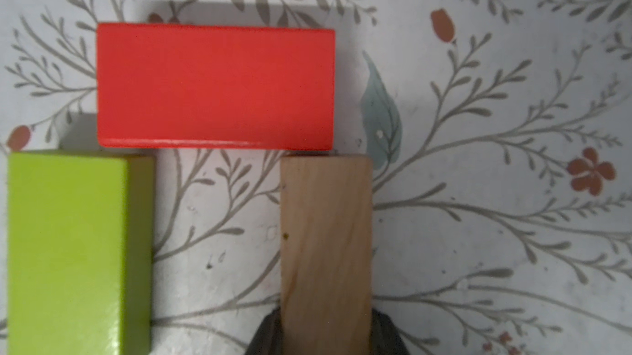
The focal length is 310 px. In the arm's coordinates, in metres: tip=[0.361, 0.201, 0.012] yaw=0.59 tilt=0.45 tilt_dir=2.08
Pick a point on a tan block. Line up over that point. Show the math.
Tan block: at (326, 267)
Spot straight below the gripper: (333, 330)
Offset right in the picture ≈ -0.002 m
Offset up in the picture ≈ 0.023 m
Picture right, in the arm's axes = (cos(yaw), sin(yaw)) = (cos(0.59), sin(0.59)) = (0.831, 0.556)
Picture up, in the arm's axes = (-sin(yaw), cos(yaw)) = (-0.556, 0.831)
Move = offset right * picture right + offset up * picture up = -0.002 * (0.831, 0.556) + 0.023 * (-0.556, 0.831) = (-0.014, 0.018) m
New position = tip + move = (0.361, 0.201) + (-0.014, 0.018) = (0.347, 0.219) m
Length of the move = sqrt((-0.014)^2 + 0.018^2) = 0.023 m
Lined up before moving (within 0.02 m)? 0.023 >= 0.02, so no
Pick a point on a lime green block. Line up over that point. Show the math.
Lime green block: at (77, 271)
Spot straight below the gripper: (333, 330)
Offset right in the picture ≈ -0.067 m
Offset up in the picture ≈ 0.023 m
Picture right, in the arm's axes = (cos(yaw), sin(yaw)) = (cos(0.59), sin(0.59)) = (0.831, 0.556)
Picture up, in the arm's axes = (-sin(yaw), cos(yaw)) = (-0.556, 0.831)
Move = offset right * picture right + offset up * picture up = -0.067 * (0.831, 0.556) + 0.023 * (-0.556, 0.831) = (-0.068, -0.018) m
New position = tip + move = (0.361, 0.201) + (-0.068, -0.018) = (0.293, 0.183) m
Length of the move = sqrt((-0.068)^2 + (-0.018)^2) = 0.070 m
Lined up before moving (within 0.02 m)? 0.070 >= 0.02, so no
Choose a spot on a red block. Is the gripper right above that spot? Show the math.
Red block: at (216, 86)
Spot straight below the gripper: (333, 330)
Offset right in the picture ≈ -0.031 m
Offset up in the picture ≈ 0.067 m
Picture right, in the arm's axes = (cos(yaw), sin(yaw)) = (cos(0.59), sin(0.59)) = (0.831, 0.556)
Picture up, in the arm's axes = (-sin(yaw), cos(yaw)) = (-0.556, 0.831)
Move = offset right * picture right + offset up * picture up = -0.031 * (0.831, 0.556) + 0.067 * (-0.556, 0.831) = (-0.063, 0.038) m
New position = tip + move = (0.361, 0.201) + (-0.063, 0.038) = (0.298, 0.239) m
Length of the move = sqrt((-0.063)^2 + 0.038^2) = 0.074 m
Lined up (within 0.02 m)? 0.074 >= 0.02, so no
